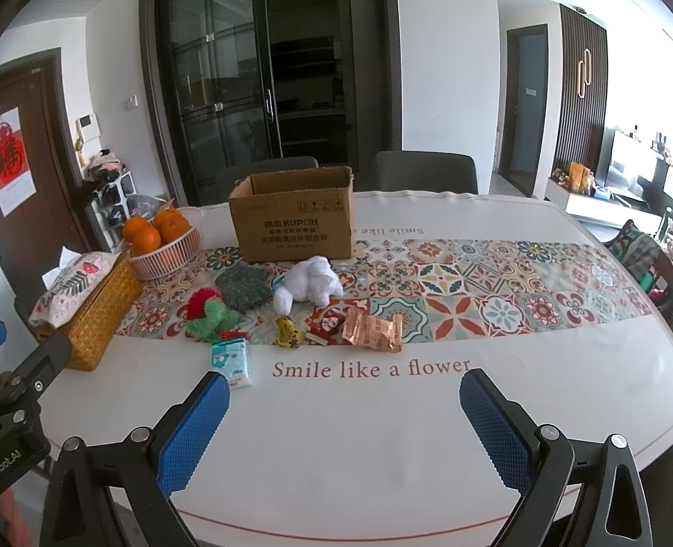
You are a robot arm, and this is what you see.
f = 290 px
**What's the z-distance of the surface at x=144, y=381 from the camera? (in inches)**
That's 14.3 inches.

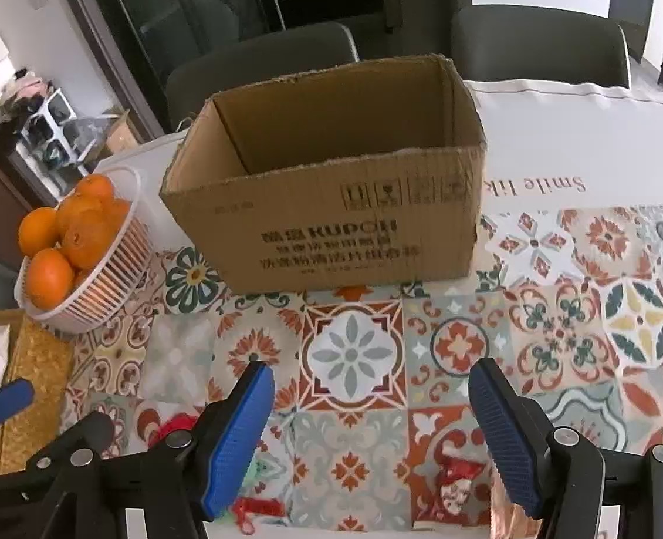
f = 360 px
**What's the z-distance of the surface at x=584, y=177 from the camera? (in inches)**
That's 13.8 inches.

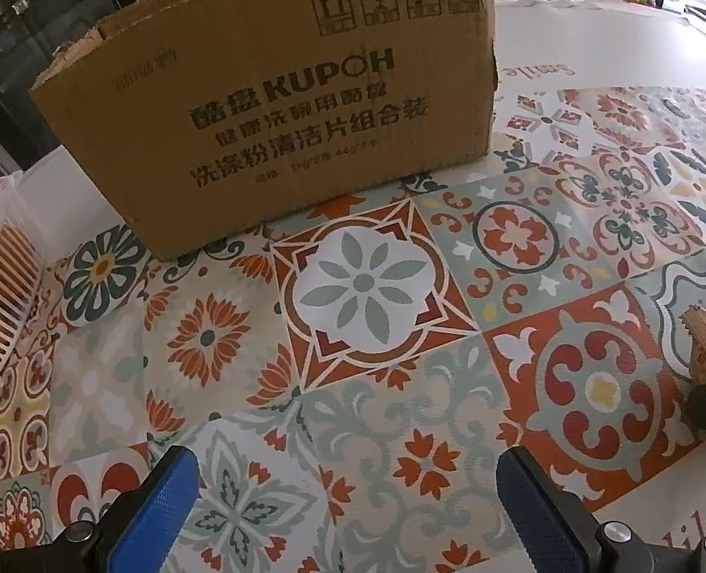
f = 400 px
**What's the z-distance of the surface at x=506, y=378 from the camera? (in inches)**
That's 6.8 inches.

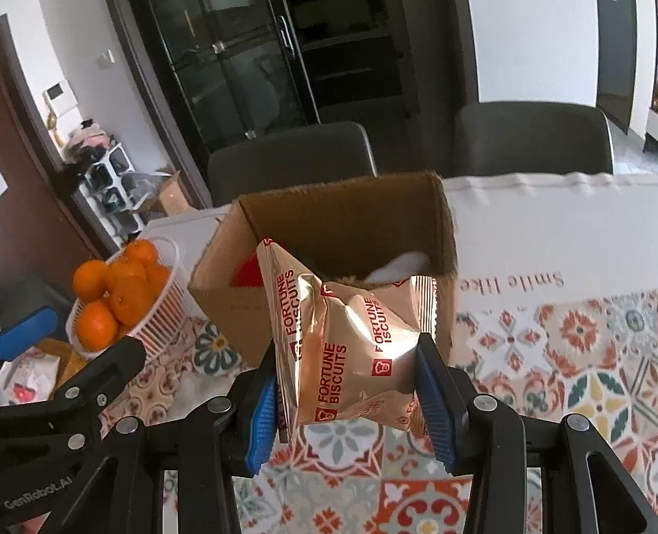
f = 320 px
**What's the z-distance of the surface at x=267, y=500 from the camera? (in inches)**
That's 10.4 inches.

